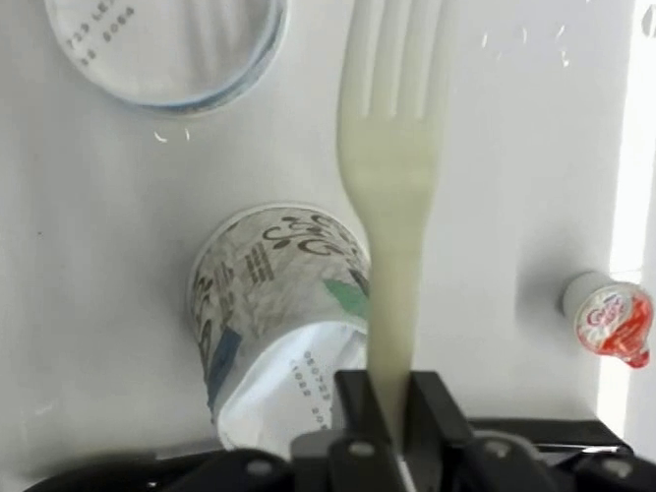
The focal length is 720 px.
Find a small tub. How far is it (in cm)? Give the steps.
Pixel: (584, 296)
Opposite edges: (596, 355), (622, 281)
Size in pixels = √((622 − 596)² + (355 − 281)²) = 78 px
True size ≈ 3.4 cm
Distance from the camera = focal length × true size / size in pixels = 720 × 3.4 / 78 = 31.4 cm
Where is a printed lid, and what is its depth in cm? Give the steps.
Pixel: (615, 324)
Opposite edges: (575, 320), (649, 327)
Size in pixels = √((649 − 575)² + (327 − 320)²) = 74 px
True size ≈ 3.3 cm
Distance from the camera = focal length × true size / size in pixels = 720 × 3.3 / 74 = 32.1 cm
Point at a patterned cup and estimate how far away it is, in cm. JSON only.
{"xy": [272, 303], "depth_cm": 24.5}
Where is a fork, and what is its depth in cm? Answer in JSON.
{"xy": [390, 185], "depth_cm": 16.4}
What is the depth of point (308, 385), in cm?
23.7
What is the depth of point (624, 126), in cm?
31.4
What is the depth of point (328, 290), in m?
0.24
